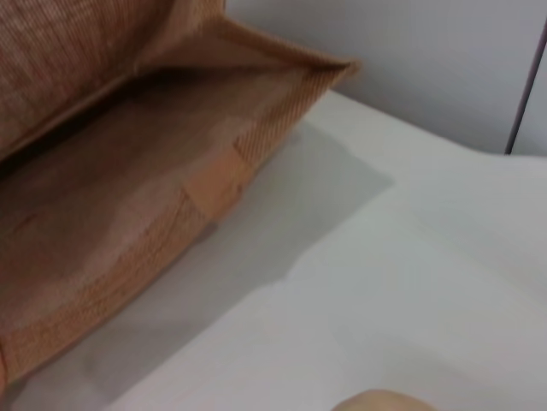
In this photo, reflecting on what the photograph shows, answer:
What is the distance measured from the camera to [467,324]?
10.82 inches

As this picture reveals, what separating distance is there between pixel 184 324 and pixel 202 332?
12mm

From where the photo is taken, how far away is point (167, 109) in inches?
14.49

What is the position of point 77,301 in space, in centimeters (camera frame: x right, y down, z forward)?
(-11.1, 5.2, 28.6)

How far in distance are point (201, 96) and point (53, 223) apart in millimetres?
128

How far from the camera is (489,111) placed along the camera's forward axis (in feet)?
1.127

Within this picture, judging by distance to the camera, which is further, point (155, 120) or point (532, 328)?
point (155, 120)

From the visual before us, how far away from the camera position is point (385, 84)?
38.8 cm

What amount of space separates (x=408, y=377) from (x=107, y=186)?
0.216 metres

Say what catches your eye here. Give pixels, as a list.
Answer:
- pastry [380, 401]

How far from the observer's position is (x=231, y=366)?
0.915ft

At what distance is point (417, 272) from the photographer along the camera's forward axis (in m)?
0.298

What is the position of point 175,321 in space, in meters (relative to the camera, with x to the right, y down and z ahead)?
(-0.060, 0.066, 0.299)

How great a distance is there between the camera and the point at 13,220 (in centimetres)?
33.8

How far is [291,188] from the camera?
0.347 m

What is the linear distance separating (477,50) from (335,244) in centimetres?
14.9
